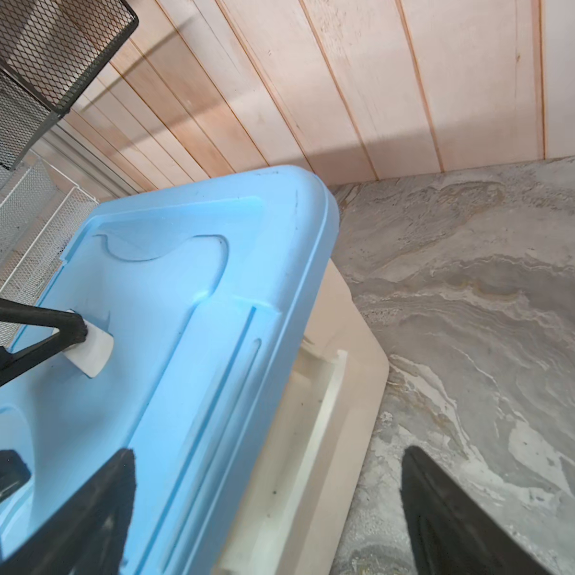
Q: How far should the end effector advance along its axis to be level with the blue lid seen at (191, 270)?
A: approx. 0.095 m
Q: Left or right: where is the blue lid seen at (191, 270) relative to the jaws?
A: left
